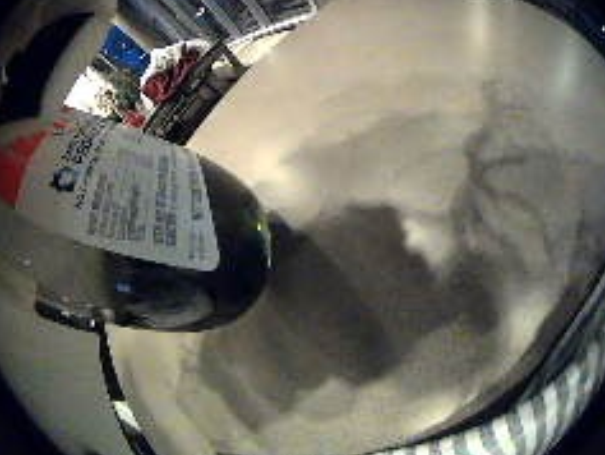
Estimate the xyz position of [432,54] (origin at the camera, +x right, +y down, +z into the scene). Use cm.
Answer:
(11.7, -14.7, 10.4)

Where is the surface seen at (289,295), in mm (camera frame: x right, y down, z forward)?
(-7, 38, 107)

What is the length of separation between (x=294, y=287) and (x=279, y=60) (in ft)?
0.943

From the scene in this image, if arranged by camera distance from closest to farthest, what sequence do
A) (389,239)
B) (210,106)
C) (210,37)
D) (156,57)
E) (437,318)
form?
(437,318)
(389,239)
(156,57)
(210,106)
(210,37)

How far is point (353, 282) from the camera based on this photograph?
0.093 m

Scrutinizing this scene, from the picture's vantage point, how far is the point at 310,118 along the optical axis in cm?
14.3

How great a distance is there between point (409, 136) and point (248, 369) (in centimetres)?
17.4

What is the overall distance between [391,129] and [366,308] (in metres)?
0.107

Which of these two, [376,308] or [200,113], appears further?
[200,113]

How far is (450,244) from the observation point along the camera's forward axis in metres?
0.077

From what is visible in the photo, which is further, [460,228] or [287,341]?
[287,341]

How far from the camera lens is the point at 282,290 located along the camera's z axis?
0.362 ft

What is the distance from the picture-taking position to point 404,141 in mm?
101

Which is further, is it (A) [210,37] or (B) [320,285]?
(A) [210,37]

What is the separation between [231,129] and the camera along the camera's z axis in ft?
0.643

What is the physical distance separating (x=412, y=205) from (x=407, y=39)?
0.623 ft

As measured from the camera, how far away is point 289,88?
172 mm

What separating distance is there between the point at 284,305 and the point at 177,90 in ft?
3.965

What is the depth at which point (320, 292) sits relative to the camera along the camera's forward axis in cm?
9.9

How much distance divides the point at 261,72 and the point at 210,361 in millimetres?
330

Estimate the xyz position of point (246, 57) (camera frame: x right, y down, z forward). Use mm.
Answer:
(-543, -1566, 1337)

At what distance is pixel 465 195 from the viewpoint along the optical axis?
78 mm

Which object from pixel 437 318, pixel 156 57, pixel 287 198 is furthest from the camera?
pixel 156 57
